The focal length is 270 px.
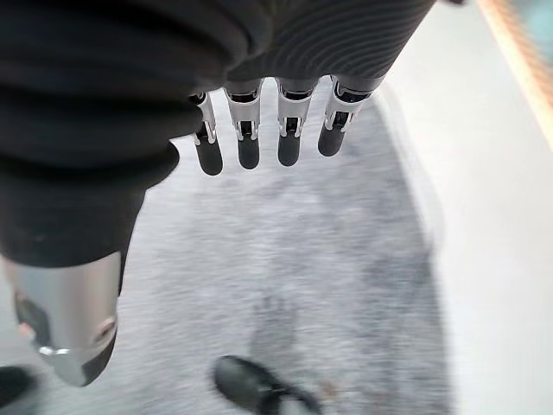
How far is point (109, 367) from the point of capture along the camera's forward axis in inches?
19.32

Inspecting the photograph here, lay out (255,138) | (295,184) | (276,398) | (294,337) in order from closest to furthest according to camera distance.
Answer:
(255,138) < (276,398) < (294,337) < (295,184)

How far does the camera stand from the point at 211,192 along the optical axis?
0.647 metres

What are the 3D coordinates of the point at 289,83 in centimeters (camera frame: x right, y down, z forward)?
(1.1, -6.5, 12.7)

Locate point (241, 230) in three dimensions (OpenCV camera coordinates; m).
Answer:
(-0.055, 0.016, 0.612)

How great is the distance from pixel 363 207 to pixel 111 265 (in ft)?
2.133

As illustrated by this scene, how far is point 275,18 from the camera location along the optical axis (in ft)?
0.234

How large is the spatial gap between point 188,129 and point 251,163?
110 mm

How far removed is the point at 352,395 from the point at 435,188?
0.516 metres

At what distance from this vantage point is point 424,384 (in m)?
0.487

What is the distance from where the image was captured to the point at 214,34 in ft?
0.191

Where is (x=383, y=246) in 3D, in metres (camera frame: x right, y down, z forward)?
(0.258, 0.052, 0.607)

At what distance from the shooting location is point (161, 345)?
50.6cm

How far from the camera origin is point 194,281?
0.557 m

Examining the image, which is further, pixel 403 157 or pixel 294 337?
pixel 403 157

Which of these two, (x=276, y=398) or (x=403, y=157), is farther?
(x=403, y=157)

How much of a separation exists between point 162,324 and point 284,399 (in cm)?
25.5

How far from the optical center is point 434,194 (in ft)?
2.217

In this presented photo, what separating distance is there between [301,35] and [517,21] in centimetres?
164.1

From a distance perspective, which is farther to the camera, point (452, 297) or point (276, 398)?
point (452, 297)

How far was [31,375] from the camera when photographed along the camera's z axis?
49.3cm

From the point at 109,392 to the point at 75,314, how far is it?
0.546m

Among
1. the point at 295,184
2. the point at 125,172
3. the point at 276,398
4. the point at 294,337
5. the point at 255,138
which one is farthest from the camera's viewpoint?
the point at 295,184
